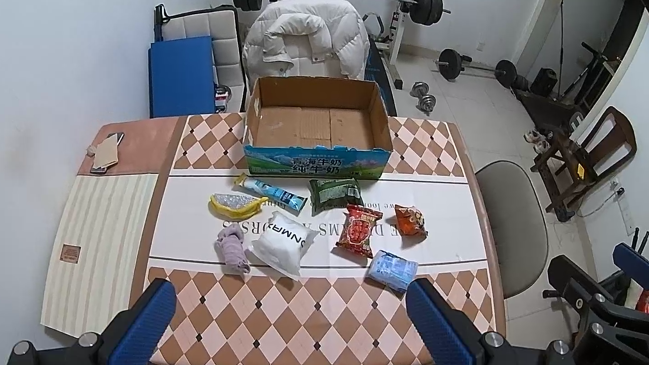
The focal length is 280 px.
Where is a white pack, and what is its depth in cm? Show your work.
Position in the image: (286, 244)
Endpoints: (271, 267), (295, 220)
Apparent span = √((295 − 271)² + (267 − 220)²) = 53 px
True span ≈ 10.4 cm
Depth = focal length × true span / apparent span = 280 × 10.4 / 53 = 54.9 cm
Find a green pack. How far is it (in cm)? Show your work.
Position in the image: (336, 194)
Endpoints: (310, 197), (360, 193)
Apparent span = √((360 − 310)² + (197 − 193)²) = 50 px
True span ≈ 11.2 cm
Depth = focal length × true span / apparent span = 280 × 11.2 / 50 = 62.7 cm
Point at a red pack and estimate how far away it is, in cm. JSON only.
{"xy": [358, 230], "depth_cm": 56.6}
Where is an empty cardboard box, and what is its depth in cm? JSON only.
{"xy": [317, 121], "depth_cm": 74.9}
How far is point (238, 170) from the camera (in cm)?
68.1
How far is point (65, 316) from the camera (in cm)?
47.0
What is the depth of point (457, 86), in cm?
200.2
